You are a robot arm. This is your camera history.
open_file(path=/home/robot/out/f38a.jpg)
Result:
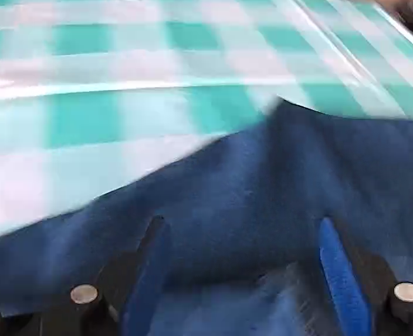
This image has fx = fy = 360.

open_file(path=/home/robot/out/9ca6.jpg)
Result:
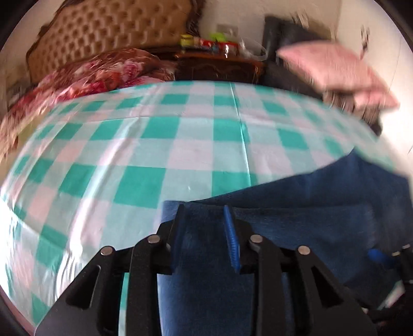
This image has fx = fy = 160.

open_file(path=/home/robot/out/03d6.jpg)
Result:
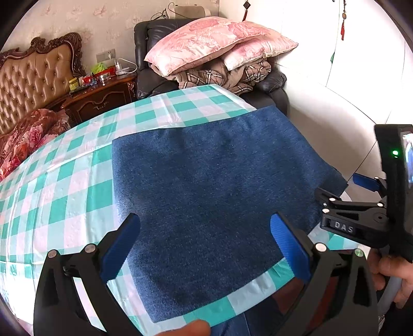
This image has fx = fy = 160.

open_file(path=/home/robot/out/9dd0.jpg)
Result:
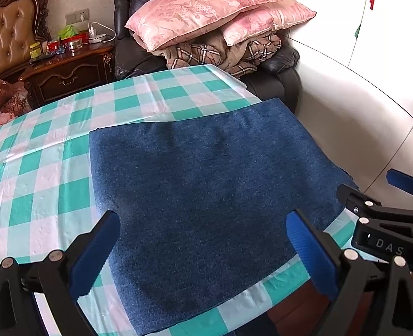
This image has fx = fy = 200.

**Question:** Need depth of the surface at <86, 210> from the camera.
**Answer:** The depth is 23.4 cm.

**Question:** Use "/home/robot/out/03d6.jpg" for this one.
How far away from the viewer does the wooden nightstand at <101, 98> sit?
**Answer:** About 80.7 cm from the camera.

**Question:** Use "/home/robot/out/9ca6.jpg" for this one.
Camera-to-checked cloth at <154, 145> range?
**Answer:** Estimated at 22.4 cm.

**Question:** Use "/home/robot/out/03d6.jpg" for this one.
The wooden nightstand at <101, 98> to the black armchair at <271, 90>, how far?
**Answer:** I get 107.8 cm.

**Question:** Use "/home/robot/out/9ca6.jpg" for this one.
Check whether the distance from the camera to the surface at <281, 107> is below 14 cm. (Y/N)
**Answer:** N

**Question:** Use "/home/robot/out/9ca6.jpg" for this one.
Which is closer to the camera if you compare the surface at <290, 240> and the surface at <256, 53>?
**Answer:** Should be the surface at <290, 240>.

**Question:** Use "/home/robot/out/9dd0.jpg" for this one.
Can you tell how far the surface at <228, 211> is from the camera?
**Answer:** Around 21.2 cm.

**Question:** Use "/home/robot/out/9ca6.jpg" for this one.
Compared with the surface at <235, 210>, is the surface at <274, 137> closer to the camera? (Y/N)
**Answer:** N

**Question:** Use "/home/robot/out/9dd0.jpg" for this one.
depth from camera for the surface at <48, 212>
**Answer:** Its depth is about 22.4 cm.

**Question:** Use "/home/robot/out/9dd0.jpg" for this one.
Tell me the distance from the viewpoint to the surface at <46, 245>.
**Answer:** The surface at <46, 245> sits about 19.1 cm away.

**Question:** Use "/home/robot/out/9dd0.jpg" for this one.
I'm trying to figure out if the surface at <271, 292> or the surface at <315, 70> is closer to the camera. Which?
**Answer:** Should be the surface at <271, 292>.

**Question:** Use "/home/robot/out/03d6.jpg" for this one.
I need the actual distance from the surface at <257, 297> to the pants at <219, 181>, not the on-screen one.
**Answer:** Straight line: 15.2 cm.

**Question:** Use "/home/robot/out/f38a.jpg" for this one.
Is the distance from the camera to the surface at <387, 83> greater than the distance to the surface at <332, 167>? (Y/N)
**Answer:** Y

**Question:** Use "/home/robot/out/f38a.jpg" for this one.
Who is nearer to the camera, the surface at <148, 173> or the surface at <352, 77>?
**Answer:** That's the surface at <148, 173>.

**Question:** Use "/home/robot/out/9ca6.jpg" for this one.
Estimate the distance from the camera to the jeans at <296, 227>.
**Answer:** I'd estimate 12.9 cm.

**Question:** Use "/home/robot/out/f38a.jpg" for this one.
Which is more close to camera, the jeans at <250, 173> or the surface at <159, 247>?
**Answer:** Going with the surface at <159, 247>.

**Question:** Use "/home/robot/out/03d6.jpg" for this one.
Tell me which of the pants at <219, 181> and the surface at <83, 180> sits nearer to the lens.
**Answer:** The pants at <219, 181>, it seems.

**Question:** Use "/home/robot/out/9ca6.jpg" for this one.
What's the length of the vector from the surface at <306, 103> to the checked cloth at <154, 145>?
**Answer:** Around 43.3 cm, point to point.

